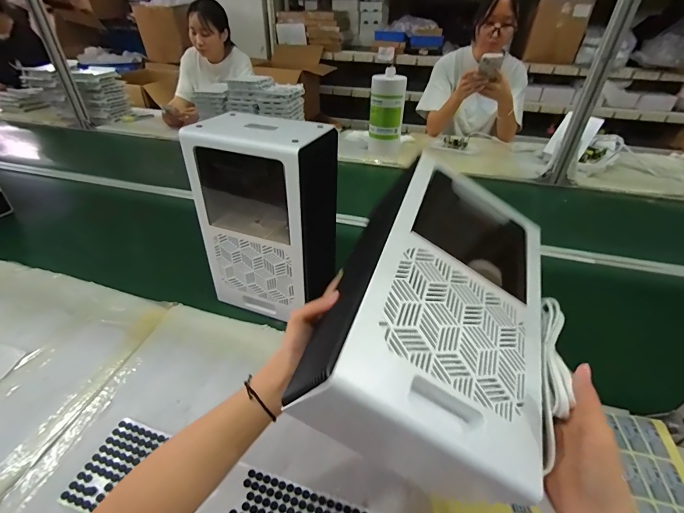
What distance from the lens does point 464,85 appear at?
125.9 centimetres

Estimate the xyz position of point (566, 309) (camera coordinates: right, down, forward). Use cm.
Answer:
(54.5, 12.8, 83.4)

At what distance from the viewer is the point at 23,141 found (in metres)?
1.525

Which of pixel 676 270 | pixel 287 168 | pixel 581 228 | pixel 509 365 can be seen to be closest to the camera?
pixel 509 365

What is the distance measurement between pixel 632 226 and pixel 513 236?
905 mm

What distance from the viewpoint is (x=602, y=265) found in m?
0.802

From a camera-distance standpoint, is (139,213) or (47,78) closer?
(139,213)

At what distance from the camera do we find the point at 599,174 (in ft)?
3.865

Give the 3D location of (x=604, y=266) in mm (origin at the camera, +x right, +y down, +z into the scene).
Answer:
(611, 24, 800)

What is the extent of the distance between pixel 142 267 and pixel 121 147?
2.641 ft

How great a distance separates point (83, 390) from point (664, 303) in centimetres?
108.0

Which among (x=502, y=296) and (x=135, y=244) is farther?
(x=135, y=244)

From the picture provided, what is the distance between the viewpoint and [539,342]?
0.365 metres

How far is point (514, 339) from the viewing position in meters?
0.353

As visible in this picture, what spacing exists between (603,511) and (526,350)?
0.133 m

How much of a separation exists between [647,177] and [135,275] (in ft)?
5.596

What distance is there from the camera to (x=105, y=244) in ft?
3.459

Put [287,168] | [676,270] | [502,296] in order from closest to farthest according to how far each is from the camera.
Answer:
[502,296] → [287,168] → [676,270]

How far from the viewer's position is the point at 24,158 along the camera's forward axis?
144.1 centimetres

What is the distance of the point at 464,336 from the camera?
32.7cm

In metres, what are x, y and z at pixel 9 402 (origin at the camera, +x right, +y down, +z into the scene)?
(-0.514, 0.226, 0.530)

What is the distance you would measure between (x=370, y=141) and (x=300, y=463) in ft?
3.898
